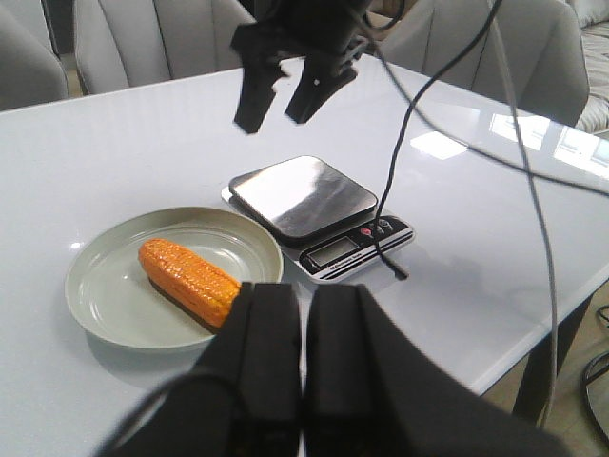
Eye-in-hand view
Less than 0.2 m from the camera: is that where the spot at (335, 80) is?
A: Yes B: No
B
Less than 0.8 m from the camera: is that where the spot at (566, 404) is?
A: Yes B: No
B
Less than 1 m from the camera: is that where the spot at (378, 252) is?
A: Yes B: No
A
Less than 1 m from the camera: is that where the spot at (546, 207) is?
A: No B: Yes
B
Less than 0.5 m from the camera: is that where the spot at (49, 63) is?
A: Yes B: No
B
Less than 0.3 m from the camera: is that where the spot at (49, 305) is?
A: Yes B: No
B
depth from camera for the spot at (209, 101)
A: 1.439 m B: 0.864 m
B
